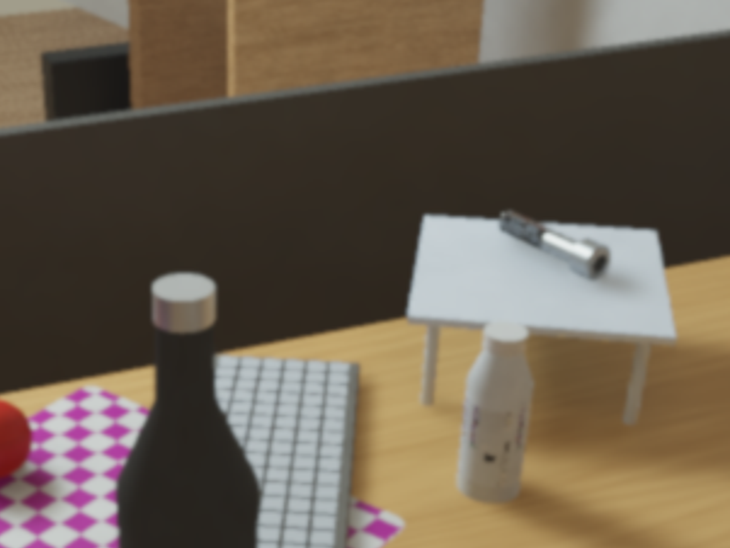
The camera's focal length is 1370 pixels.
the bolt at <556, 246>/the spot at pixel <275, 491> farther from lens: the bolt at <556, 246>
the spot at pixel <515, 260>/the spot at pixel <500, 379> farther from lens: the spot at pixel <515, 260>
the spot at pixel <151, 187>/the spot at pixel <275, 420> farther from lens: the spot at pixel <151, 187>
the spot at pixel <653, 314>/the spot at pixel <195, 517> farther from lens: the spot at pixel <653, 314>
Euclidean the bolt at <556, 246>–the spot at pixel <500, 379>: 23 cm
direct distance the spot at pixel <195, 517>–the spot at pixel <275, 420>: 42 cm
